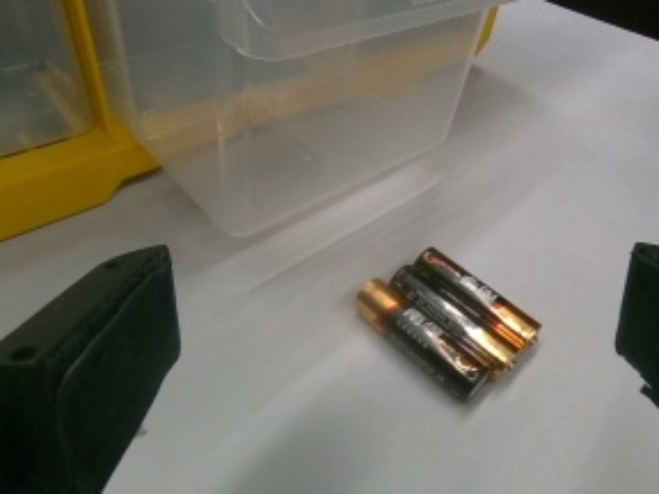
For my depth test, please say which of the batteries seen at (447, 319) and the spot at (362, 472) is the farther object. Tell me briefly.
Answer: The batteries seen at (447, 319) is deeper.
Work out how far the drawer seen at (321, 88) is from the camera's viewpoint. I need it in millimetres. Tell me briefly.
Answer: 141 mm.
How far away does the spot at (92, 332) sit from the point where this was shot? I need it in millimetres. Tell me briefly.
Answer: Somewhere near 67 mm.
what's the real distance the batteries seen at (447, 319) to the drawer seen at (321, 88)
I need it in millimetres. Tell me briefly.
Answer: Roughly 86 mm.
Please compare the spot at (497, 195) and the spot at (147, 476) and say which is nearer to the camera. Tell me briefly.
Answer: The spot at (147, 476) is closer.
